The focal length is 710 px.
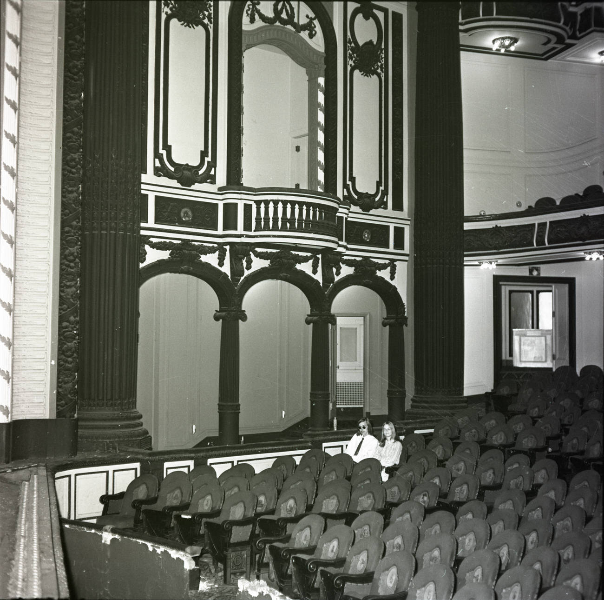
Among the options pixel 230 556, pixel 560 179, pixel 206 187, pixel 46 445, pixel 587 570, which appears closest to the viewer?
pixel 587 570

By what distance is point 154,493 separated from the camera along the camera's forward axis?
21.8 feet

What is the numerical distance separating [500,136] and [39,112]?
9843 millimetres

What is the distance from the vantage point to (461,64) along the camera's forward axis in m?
14.3

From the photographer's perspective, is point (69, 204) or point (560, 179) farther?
point (560, 179)

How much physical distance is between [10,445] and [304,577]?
12.7ft

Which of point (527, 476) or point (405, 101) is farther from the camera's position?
point (405, 101)

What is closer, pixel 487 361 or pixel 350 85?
pixel 350 85

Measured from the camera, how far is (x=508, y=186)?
47.8 feet

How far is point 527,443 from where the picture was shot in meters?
7.83

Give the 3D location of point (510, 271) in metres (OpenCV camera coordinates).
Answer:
(4.22, -0.57, 14.27)

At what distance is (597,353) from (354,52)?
25.1ft

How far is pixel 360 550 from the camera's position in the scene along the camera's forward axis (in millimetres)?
4395

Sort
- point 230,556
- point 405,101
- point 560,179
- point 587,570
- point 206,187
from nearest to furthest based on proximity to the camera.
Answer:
point 587,570 → point 230,556 → point 206,187 → point 405,101 → point 560,179

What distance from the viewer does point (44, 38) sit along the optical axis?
776 centimetres

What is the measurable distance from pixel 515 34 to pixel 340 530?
11.7 meters

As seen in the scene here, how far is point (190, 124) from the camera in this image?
9.64 meters

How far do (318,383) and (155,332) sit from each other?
2.73 meters

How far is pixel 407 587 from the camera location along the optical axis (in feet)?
13.0

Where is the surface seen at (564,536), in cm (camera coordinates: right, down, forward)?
(151, 136, 407)

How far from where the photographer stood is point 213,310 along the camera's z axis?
39.7ft

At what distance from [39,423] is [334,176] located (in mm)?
6045

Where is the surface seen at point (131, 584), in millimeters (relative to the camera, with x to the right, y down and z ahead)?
(-1027, 1716, 4254)
